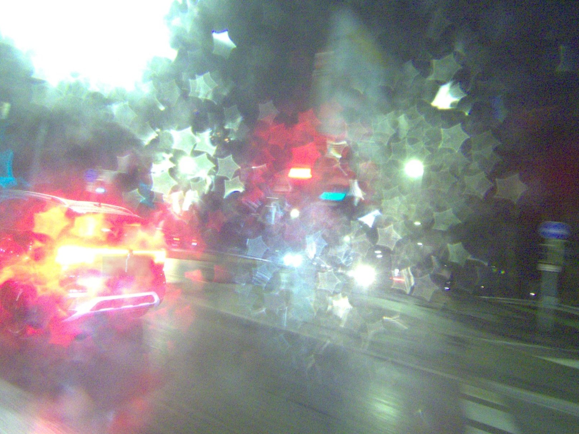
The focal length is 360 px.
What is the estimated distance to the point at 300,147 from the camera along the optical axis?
22.6 ft

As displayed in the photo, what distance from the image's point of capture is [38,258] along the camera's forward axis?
3691 millimetres

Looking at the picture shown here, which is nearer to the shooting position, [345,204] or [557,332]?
[345,204]

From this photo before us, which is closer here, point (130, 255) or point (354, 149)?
point (130, 255)

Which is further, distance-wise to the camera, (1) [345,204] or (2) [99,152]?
(2) [99,152]

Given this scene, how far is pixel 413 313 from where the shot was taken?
1133 centimetres

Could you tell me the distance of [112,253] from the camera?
145 inches

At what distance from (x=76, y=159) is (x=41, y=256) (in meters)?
13.8

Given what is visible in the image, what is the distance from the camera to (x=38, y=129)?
495 inches

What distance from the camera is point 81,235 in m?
3.60

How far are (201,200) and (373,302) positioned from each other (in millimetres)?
62867

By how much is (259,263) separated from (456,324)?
16.6m

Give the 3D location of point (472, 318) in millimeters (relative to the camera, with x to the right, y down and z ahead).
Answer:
(6890, 3707, 13711)

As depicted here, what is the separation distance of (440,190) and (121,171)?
2310 centimetres

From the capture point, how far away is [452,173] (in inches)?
1076

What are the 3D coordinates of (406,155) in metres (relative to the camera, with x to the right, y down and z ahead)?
(2.52, -1.28, 7.89)

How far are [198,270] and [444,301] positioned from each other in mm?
12726

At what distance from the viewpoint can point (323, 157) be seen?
6.91m

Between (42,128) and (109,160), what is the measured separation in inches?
133

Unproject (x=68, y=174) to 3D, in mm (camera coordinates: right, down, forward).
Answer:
(-9617, -1783, 15136)

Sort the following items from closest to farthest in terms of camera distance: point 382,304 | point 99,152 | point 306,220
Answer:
point 306,220, point 382,304, point 99,152

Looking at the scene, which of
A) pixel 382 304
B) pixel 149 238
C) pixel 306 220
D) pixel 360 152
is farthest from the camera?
pixel 382 304

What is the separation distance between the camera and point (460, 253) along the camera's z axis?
1602 inches
